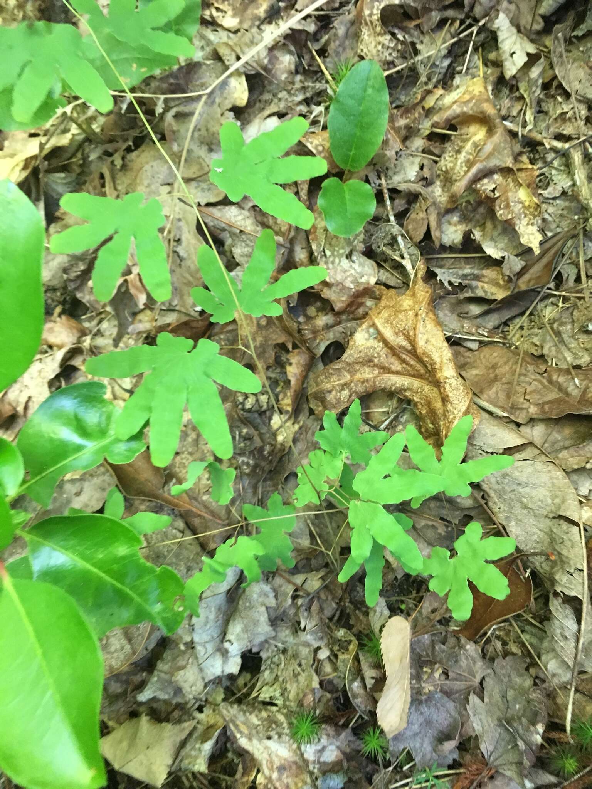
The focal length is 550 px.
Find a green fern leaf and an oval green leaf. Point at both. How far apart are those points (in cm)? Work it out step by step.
Green fern leaf: pixel (176, 391), depth ≈ 17.2 cm
Oval green leaf: pixel (103, 572), depth ≈ 17.1 cm
Gap across the image ≈ 6.0 cm
Depth gap = 17.2 - 17.1 = 0.1 cm
Straight-line distance = sqrt(gap across the image^2 + depth gap^2) = sqrt(6.0^2 + 0.1^2) = 6.0 cm
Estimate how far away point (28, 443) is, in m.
0.185
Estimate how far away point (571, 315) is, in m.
0.248
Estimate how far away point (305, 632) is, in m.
0.238
